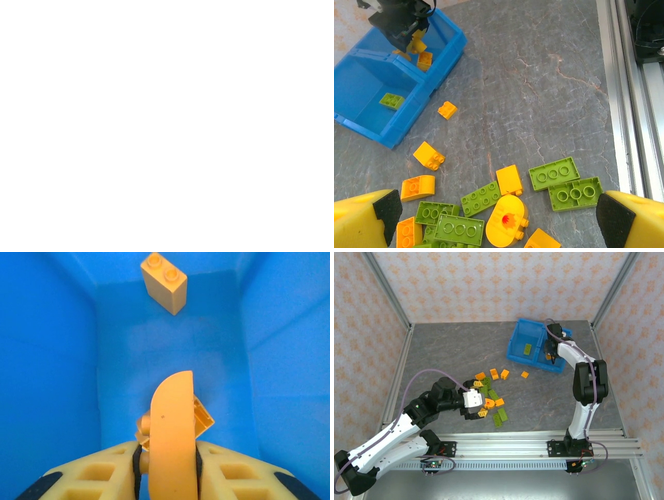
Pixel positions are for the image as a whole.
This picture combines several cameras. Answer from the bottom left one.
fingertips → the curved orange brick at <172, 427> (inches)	0.6
